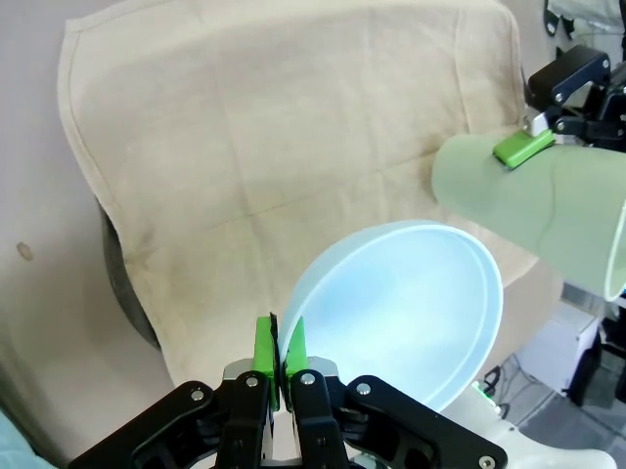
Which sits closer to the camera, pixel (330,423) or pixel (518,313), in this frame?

pixel (330,423)

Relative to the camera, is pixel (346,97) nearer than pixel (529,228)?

No

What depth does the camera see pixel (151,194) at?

Close to 22.5 cm.

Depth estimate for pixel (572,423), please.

I'd estimate 219.1 cm.

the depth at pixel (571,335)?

Pixel (571,335) sits about 147.2 cm away.

